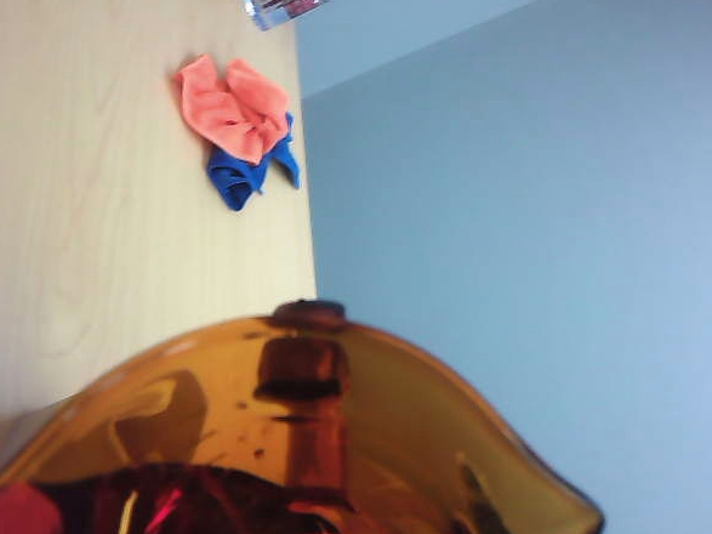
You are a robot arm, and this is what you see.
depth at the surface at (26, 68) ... 0.40 m
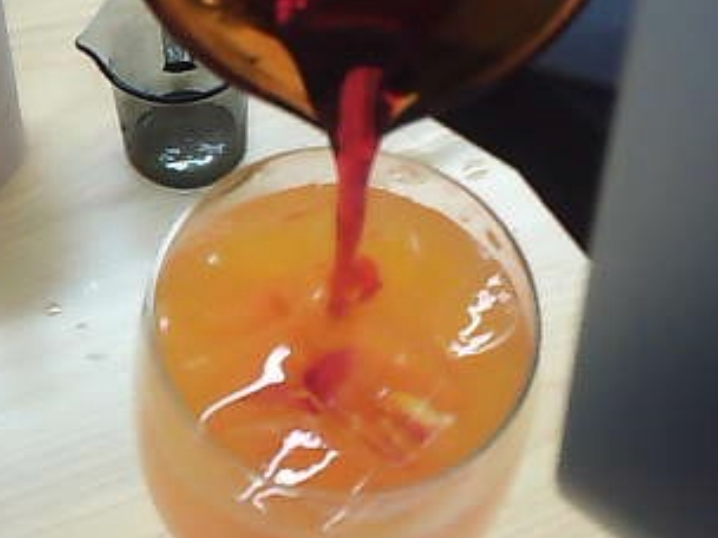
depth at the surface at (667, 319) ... 0.06 m
